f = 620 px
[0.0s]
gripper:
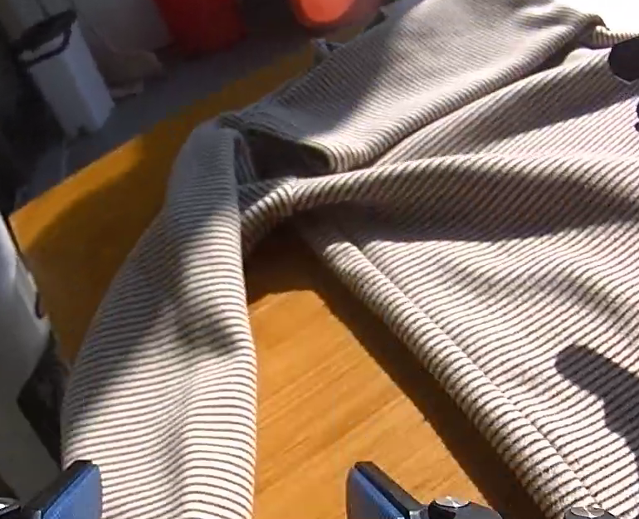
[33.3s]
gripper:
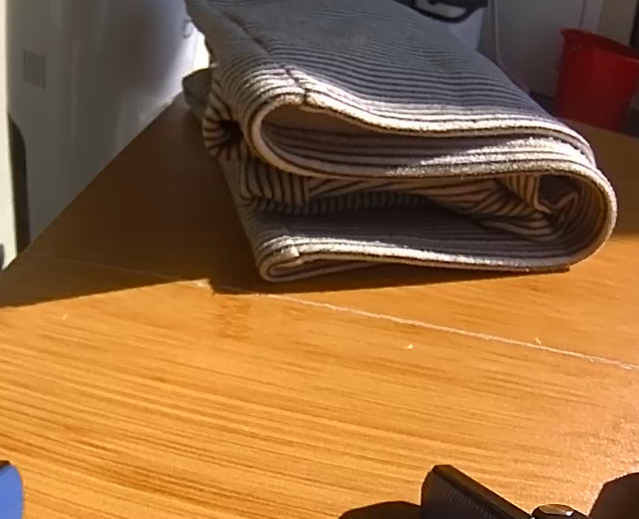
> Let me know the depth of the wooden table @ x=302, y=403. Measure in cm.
19.3
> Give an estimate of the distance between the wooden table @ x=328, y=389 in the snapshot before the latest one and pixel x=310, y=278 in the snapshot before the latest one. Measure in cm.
6.7
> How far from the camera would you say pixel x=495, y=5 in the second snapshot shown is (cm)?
208.9
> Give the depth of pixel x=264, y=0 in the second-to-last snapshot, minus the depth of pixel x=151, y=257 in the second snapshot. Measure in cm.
210.7
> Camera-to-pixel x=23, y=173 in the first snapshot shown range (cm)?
170.8
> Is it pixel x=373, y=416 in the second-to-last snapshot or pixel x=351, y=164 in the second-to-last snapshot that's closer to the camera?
pixel x=373, y=416 in the second-to-last snapshot
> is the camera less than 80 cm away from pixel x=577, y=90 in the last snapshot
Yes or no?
no
